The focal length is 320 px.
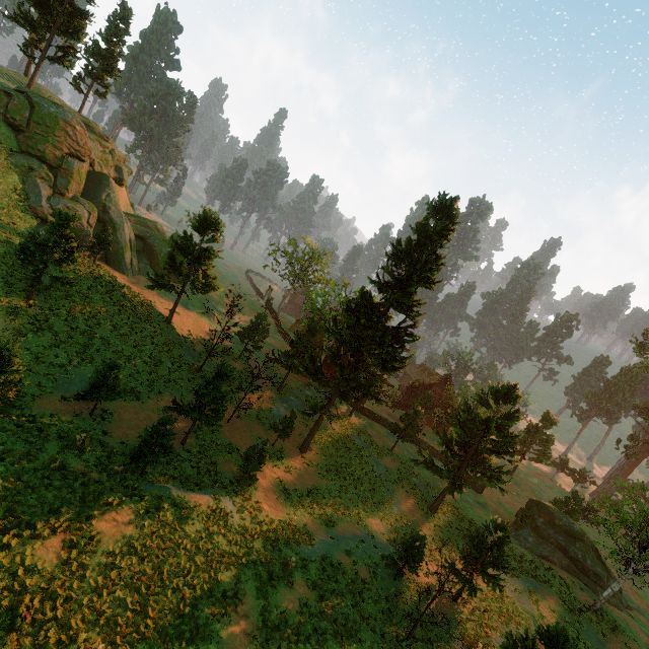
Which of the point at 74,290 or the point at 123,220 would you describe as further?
the point at 123,220

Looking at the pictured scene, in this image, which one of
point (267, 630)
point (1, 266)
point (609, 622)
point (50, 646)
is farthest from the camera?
point (609, 622)

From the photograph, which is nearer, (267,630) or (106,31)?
(267,630)

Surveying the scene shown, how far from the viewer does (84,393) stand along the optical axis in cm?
1781

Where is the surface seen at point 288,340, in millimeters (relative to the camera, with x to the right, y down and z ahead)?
(-5991, 2616, 54000)

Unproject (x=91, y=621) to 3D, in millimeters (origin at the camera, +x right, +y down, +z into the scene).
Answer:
(-7177, 9148, 10008)

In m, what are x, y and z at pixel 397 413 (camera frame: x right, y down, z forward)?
(11.29, 13.82, 50.53)

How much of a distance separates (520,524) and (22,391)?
142 ft

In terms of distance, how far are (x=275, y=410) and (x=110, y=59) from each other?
53703 mm

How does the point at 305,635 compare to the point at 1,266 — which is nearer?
the point at 305,635

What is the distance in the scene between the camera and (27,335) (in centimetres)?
1888

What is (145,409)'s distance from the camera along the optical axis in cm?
2205

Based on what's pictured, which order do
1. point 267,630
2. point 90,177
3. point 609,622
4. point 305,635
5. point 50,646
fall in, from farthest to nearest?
point 90,177 → point 609,622 → point 305,635 → point 267,630 → point 50,646

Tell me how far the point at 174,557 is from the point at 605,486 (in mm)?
74255

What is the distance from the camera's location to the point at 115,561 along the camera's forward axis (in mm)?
11766

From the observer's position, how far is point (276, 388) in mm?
35812

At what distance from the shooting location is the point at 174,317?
35.0 m

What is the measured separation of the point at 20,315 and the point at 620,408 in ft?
318

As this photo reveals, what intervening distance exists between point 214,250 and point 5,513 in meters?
22.9

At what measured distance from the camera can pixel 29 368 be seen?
17969 millimetres

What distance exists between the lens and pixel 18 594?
9.39m

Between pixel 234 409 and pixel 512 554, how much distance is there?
2742 centimetres

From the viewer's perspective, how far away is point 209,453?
73.5ft
